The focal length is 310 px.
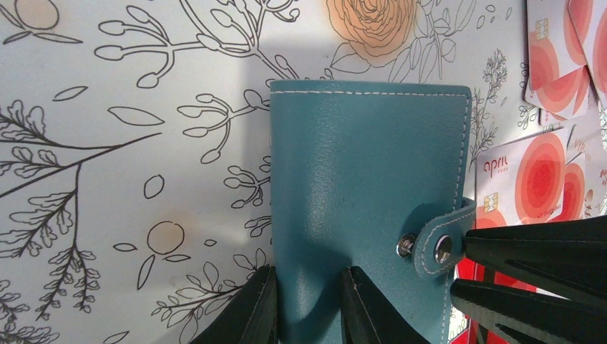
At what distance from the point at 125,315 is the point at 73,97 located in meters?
0.05

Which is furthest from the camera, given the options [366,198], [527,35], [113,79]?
[527,35]

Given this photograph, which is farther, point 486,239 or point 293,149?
point 486,239

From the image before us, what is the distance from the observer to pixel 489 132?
0.477 ft

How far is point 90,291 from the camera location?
7.3 cm

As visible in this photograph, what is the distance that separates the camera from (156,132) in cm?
7.5

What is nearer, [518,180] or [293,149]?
[293,149]

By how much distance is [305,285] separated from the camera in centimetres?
8.5

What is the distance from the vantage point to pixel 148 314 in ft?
0.27

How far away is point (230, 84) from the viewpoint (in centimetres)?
8.2

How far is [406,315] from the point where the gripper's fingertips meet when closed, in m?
0.04

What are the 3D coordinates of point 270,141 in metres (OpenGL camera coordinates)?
(-0.010, 0.008, -0.089)

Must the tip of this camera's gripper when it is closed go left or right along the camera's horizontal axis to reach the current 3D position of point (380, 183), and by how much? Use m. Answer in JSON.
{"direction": "right", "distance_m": 0.020}

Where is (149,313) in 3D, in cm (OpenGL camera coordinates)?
(-4.1, -3.7, -8.1)

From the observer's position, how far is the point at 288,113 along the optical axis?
75 millimetres

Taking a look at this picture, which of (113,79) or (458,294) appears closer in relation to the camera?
(113,79)

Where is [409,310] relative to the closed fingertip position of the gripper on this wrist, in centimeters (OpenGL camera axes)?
(3.6, -1.6, -1.6)

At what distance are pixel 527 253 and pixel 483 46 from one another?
8.8cm

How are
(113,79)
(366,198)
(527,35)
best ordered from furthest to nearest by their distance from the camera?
(527,35) → (366,198) → (113,79)

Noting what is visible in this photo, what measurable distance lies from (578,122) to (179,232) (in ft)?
0.76

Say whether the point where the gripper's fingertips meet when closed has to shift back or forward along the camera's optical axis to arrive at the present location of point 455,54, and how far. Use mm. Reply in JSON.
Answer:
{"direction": "forward", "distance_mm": 30}

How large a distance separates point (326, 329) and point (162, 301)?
47 mm

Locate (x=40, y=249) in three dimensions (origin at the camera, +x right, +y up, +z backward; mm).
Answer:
(-58, -17, -67)

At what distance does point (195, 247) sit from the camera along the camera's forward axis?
8.4 cm

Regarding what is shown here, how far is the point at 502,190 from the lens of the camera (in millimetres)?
157
